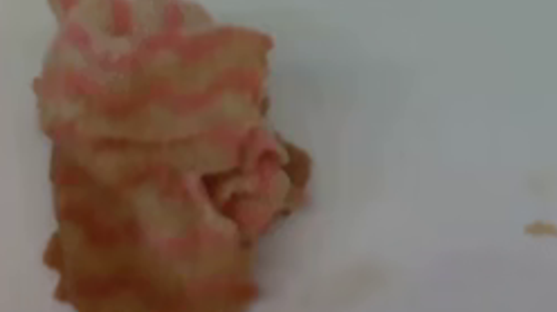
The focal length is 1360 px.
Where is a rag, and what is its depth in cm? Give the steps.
Location: (158, 149)
Opposite edges: (50, 154), (283, 139)
Apparent span = sqrt((283 - 50)^2 + (154 - 139)^2) = 233 px
Real span ≈ 6.0 cm
Distance = focal length * real span / apparent span = 1360 * 6.0 / 233 = 35.0 cm
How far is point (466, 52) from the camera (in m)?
0.42
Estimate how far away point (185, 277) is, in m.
0.34
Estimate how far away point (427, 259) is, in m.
0.36
